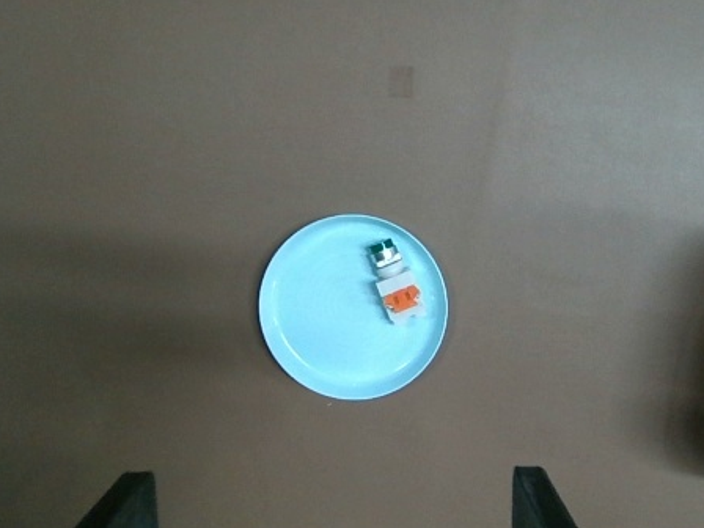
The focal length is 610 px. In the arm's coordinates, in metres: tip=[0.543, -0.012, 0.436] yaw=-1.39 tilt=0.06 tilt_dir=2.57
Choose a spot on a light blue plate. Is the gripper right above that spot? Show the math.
Light blue plate: pixel (329, 330)
Going straight down, the gripper lands at: (386, 260)
Error right in the image ≈ -0.059 m
Error up in the image ≈ -0.074 m
Image right, in the arm's axes = (cos(yaw), sin(yaw)) = (cos(-1.39), sin(-1.39)) = (0.180, -0.984)
Image up, in the arm's axes = (-sin(yaw), cos(yaw)) = (0.984, 0.180)
Move = error right · image right + error up · image up = -0.059 · (0.180, -0.984) + (-0.074) · (0.984, 0.180) = (-0.083, 0.045) m
Target = tip + move = (0.543, -0.012) + (-0.083, 0.045) = (0.460, 0.033) m
Length of the move = √((-0.083)² + 0.045²) = 0.094 m
Lined up (within 0.02 m)? 0.094 ≥ 0.02, so no
